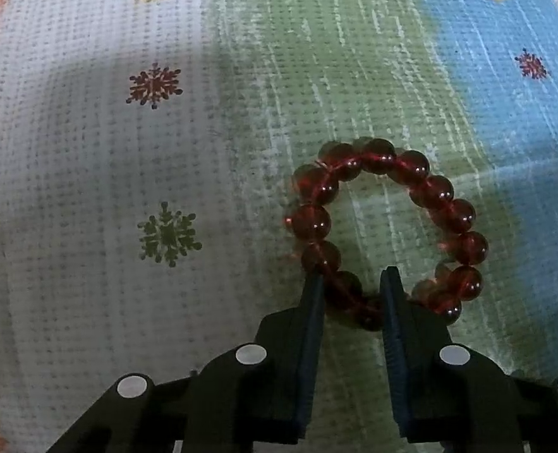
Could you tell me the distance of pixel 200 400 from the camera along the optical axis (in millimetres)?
70

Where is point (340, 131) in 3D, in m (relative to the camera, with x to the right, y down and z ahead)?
(0.023, -0.036, 0.143)

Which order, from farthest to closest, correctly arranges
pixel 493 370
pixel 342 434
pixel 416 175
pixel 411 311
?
pixel 416 175 > pixel 342 434 > pixel 411 311 > pixel 493 370

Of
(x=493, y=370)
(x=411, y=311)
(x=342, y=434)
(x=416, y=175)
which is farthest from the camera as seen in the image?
(x=416, y=175)

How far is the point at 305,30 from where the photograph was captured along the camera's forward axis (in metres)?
0.154

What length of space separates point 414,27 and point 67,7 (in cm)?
17.3

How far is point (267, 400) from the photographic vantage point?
0.073 m

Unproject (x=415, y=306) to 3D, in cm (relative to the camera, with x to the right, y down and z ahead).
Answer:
(3.5, 2.2, 9.6)

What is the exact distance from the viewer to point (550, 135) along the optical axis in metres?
0.154

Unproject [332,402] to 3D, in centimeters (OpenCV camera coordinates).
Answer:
(1.5, 5.8, 11.8)

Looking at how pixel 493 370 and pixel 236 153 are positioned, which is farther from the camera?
pixel 236 153

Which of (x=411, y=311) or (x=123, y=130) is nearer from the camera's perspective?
(x=411, y=311)

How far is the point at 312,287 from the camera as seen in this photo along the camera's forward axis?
113 millimetres

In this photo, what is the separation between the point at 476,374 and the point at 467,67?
149 millimetres

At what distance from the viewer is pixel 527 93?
15.9 cm

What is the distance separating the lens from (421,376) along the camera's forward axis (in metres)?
0.074

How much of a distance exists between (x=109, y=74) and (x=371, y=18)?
0.121 metres

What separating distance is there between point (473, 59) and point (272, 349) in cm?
16.4

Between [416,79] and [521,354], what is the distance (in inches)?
4.95

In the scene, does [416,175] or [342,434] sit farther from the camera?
[416,175]

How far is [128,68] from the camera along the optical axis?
14.1 cm

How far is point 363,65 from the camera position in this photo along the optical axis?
153mm
